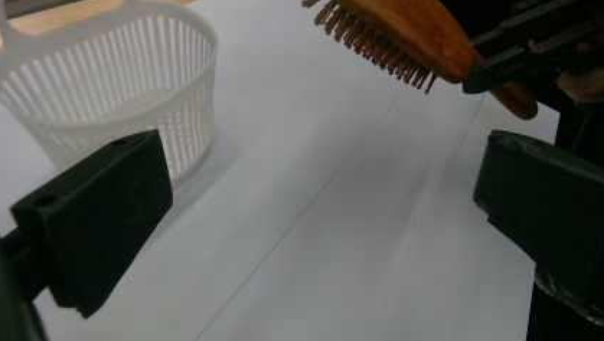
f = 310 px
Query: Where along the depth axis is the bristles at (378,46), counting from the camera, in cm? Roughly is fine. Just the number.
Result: 18
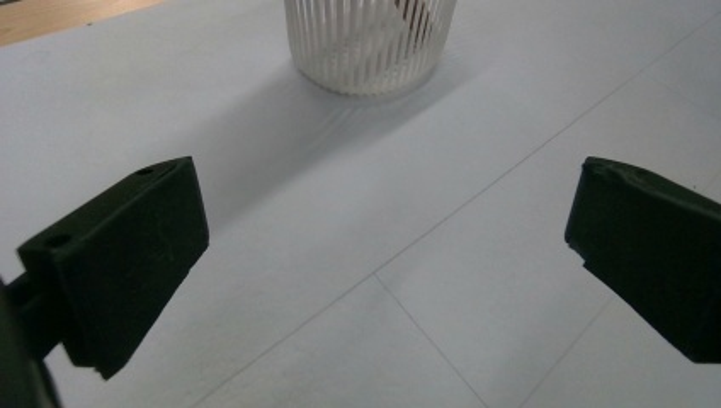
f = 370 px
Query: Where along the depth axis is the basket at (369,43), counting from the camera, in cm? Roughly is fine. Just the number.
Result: 23
